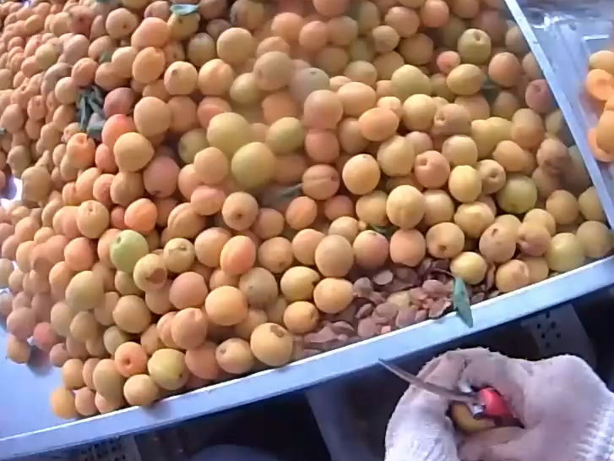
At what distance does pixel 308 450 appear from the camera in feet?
1.965

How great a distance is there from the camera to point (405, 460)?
320 mm

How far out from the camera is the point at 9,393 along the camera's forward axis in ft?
2.056

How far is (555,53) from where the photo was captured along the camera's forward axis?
0.516 metres

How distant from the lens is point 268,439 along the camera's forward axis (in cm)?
59.1

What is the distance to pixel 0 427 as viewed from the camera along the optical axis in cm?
59.3

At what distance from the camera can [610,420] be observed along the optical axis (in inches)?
11.52
